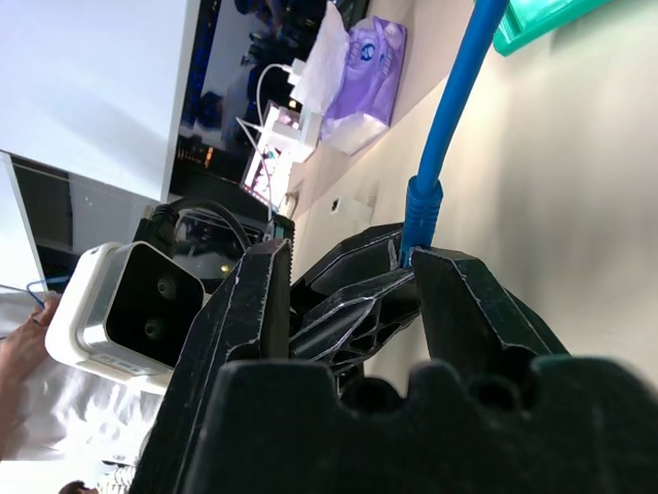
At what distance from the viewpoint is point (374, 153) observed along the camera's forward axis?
392 mm

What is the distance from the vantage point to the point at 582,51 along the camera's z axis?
0.622ft

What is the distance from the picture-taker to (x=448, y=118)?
9.9 centimetres

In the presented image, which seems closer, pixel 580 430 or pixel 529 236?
pixel 580 430

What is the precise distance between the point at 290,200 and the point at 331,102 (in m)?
0.266

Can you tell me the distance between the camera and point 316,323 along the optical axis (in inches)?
5.14

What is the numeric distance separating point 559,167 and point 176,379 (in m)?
0.184

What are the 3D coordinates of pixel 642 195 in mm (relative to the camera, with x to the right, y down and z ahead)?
(115, -18, 147)

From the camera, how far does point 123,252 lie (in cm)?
14.9

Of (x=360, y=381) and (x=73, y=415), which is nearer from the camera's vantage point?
(x=360, y=381)

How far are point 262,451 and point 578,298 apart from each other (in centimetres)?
15.2

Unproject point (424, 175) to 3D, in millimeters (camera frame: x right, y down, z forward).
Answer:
(25, -17, 103)

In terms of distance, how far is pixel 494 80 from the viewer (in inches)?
9.65

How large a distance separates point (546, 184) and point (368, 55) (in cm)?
28.4

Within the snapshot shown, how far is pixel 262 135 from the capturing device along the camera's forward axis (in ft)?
2.138

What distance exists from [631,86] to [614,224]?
0.058 meters

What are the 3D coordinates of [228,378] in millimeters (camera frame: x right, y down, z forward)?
(-14, 20, 61)

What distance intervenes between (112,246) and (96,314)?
30mm

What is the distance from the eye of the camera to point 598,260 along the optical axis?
6.10 inches

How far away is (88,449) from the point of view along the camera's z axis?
0.901 meters

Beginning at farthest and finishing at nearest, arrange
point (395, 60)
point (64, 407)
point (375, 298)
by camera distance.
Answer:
point (64, 407)
point (395, 60)
point (375, 298)

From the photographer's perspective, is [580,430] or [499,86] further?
[499,86]

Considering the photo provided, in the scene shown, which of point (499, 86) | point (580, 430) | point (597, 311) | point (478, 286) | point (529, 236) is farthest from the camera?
point (499, 86)
